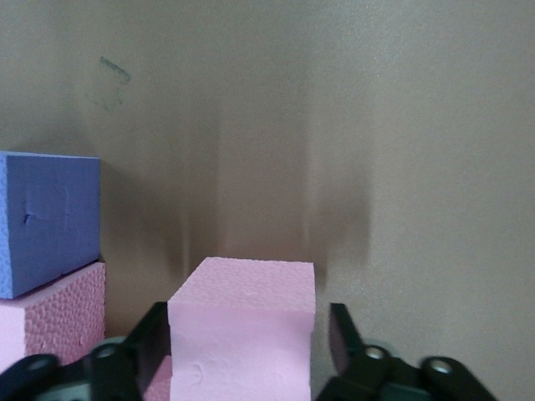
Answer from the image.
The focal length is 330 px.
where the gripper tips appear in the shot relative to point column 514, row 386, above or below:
above
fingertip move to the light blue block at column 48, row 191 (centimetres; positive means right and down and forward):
[-9.2, -6.9, -1.1]
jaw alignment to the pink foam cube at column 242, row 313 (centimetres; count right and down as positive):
[+0.0, -2.4]
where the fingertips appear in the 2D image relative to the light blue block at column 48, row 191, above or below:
below
